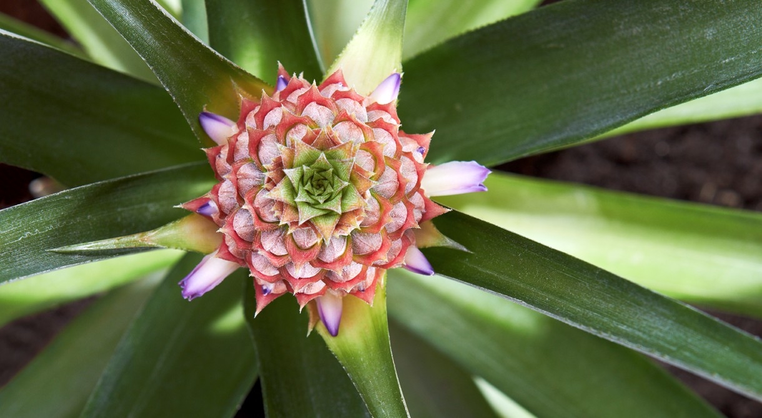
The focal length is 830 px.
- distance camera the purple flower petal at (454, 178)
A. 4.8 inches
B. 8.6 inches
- B
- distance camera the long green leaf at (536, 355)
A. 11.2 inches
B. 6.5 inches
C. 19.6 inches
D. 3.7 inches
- A
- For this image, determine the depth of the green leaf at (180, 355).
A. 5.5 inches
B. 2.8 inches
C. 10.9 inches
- C
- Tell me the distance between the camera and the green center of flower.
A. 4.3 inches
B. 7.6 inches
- B
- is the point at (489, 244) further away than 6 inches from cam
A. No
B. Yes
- B
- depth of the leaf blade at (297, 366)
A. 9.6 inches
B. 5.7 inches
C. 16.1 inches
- A
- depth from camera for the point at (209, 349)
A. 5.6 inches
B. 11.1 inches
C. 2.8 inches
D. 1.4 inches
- B
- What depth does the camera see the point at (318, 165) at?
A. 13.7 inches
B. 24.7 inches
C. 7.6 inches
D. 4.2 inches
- C
